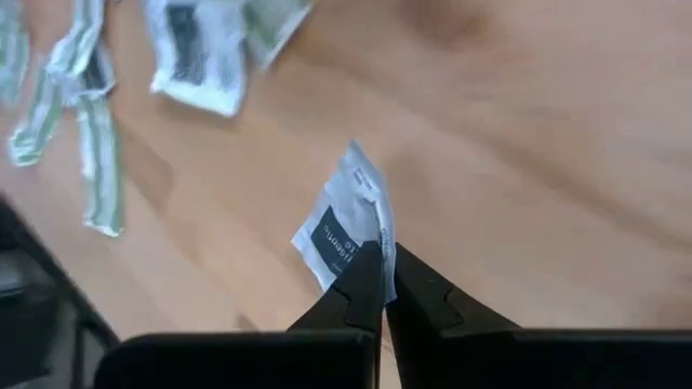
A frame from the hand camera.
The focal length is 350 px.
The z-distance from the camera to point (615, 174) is 10.0 cm.
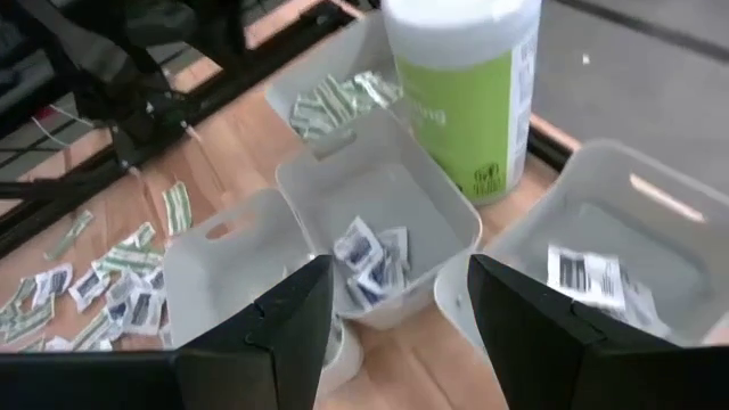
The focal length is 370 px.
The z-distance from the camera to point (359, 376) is 33.2 cm.
